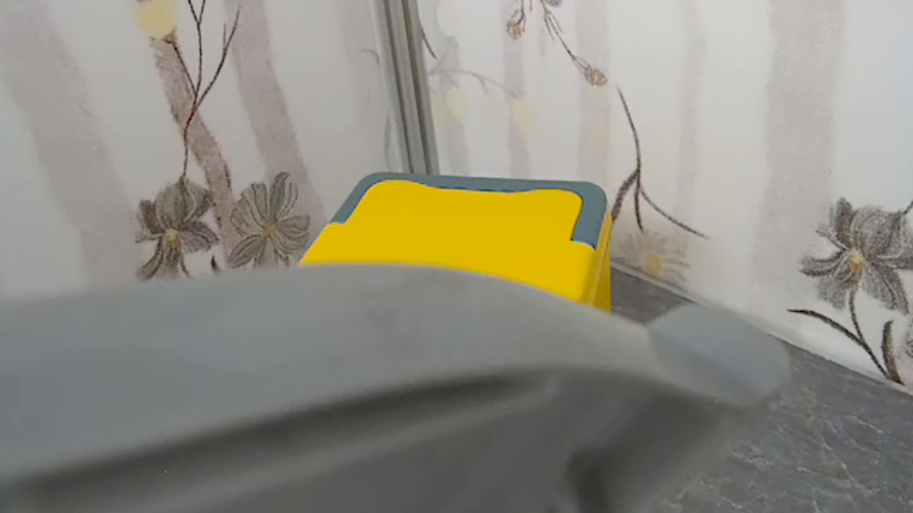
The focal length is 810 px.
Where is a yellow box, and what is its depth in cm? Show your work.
Pixel: (525, 230)
Opposite edges: (340, 207), (608, 248)
Apparent span = √((608 − 340)² + (248 − 207)²) = 271 px
Real span ≈ 21.1 cm
Distance = focal length × real span ÷ apparent span = 810 × 21.1 ÷ 271 = 63.1 cm
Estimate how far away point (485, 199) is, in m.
0.630
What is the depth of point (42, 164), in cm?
68.2
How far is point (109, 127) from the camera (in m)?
0.715
